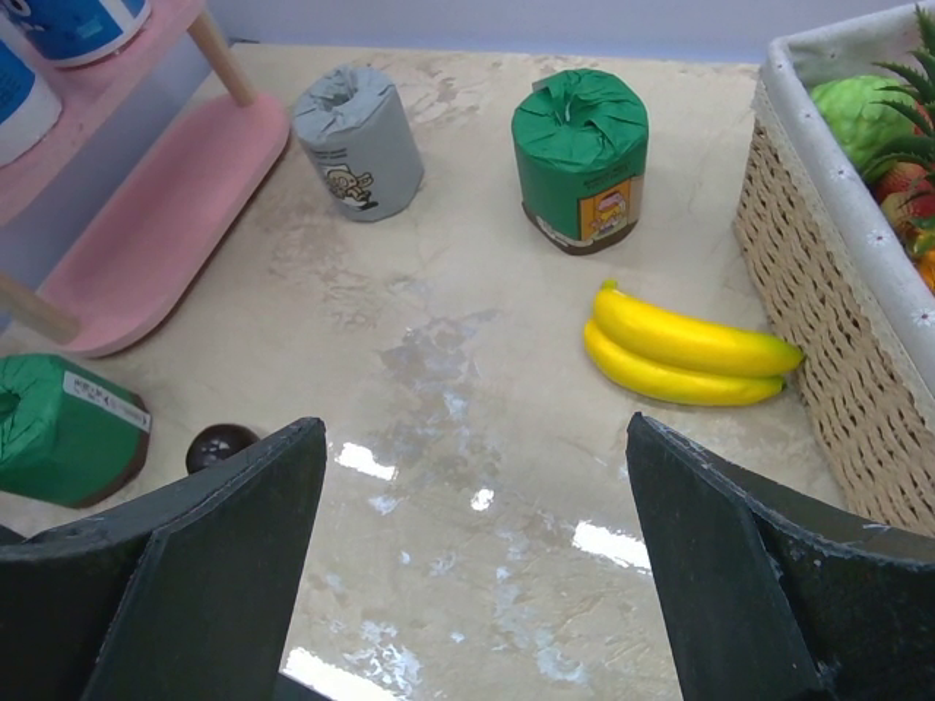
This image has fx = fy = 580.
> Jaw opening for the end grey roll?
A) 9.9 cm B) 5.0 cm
A)
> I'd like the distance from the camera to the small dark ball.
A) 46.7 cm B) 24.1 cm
A)
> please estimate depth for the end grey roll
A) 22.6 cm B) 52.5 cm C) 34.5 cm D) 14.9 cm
B)
